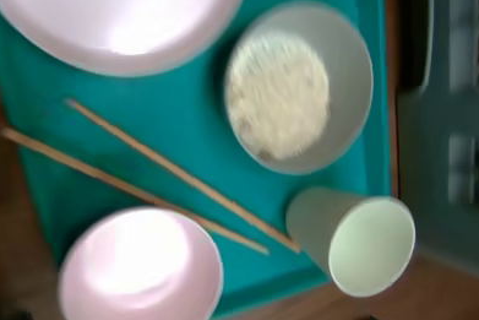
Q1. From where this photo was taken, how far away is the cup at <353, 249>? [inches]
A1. Around 12.4 in

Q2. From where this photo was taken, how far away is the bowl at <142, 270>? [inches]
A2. Around 13.2 in

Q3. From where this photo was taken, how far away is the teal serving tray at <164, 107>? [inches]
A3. Around 12.2 in

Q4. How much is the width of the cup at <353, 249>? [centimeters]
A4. Around 9.4 cm

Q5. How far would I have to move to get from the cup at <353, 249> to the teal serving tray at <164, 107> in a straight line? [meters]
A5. Around 0.186 m

